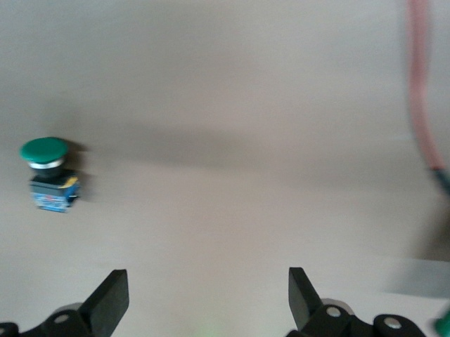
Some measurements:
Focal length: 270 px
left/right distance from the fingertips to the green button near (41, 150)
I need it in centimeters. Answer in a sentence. Laterally, the green button near (41, 150) lies away from the gripper tips by 17.5 centimeters to the left.
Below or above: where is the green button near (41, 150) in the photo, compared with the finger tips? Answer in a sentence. In the photo, the green button near (41, 150) is above the finger tips.
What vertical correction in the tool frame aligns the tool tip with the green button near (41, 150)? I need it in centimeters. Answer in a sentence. The gripper's vertical error to the green button near (41, 150), expressed in its own frame, is 7.4 centimeters up.
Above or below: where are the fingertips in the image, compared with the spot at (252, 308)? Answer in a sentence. In the image, the fingertips are above the spot at (252, 308).
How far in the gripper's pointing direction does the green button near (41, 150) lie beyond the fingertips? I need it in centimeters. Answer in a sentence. Projected onto the approach axis, the distance from the fingertips to the green button near (41, 150) comes to 11.1 centimeters.
